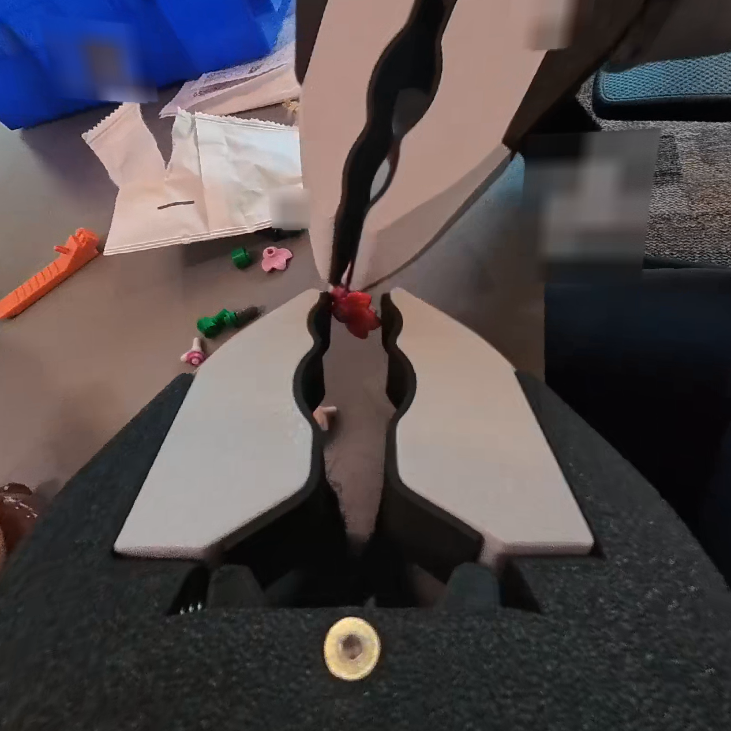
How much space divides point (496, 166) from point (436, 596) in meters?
0.121

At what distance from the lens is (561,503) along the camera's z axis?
0.072 meters

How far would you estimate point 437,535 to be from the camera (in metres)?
0.070

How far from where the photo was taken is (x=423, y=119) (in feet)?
0.376

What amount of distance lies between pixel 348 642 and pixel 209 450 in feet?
0.126

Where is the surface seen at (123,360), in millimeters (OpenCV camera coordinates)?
(-118, -4, 223)

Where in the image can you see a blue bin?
(86,0)

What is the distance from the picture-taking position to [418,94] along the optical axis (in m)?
0.138

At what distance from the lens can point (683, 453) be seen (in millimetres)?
262

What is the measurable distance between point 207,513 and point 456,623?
3.7 cm

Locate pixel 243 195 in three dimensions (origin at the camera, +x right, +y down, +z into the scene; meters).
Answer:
(-0.064, -0.089, 0.231)

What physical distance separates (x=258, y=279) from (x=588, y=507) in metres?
0.187

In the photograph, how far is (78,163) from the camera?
0.335 metres

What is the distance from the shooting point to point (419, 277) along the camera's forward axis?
0.199m

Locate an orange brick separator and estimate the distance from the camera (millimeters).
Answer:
[44, 276], 265 millimeters

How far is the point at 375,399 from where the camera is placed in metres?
0.178
